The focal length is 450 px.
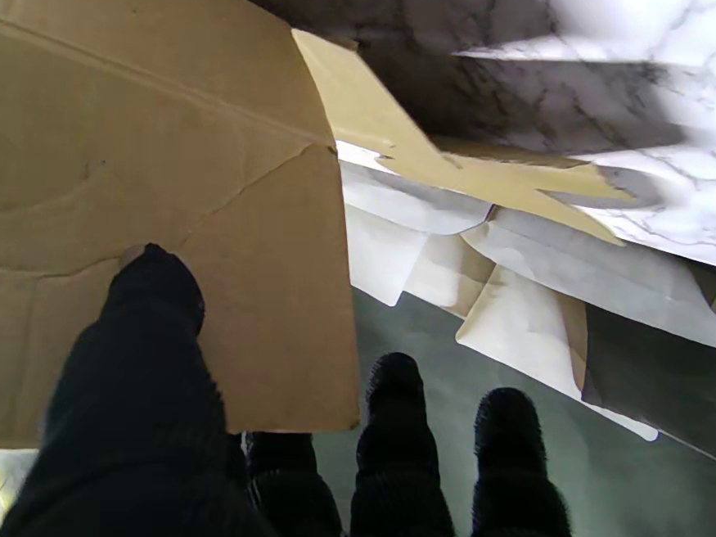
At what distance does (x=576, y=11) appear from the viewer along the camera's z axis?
220mm

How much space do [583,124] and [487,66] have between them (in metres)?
0.076

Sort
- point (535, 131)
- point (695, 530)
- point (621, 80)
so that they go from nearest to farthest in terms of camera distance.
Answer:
1. point (621, 80)
2. point (535, 131)
3. point (695, 530)

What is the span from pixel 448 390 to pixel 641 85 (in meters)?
0.614

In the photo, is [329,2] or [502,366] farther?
[502,366]

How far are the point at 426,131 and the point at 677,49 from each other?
8.58 inches

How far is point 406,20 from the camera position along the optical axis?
273 mm

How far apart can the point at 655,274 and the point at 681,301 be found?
0.169 ft

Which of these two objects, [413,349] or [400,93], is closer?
[400,93]

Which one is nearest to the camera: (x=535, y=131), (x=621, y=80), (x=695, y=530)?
(x=621, y=80)

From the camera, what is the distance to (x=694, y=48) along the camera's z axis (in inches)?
8.54

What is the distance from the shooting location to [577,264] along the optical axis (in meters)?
0.753

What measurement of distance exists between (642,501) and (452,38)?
2.345ft

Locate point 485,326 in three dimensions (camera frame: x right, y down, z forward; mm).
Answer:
(210, 98, 781)

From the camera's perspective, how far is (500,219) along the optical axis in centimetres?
79.5

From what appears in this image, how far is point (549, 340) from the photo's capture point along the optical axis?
29.48 inches

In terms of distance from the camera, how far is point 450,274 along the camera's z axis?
82.0 cm

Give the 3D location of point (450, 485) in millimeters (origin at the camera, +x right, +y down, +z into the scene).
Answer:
(153, 364, 759)

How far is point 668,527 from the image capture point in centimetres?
66.9

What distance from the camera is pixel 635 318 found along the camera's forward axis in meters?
0.727

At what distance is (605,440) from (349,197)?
0.586 metres

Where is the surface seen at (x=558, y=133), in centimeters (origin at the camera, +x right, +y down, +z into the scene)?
(13.8, -9.4, 33.7)
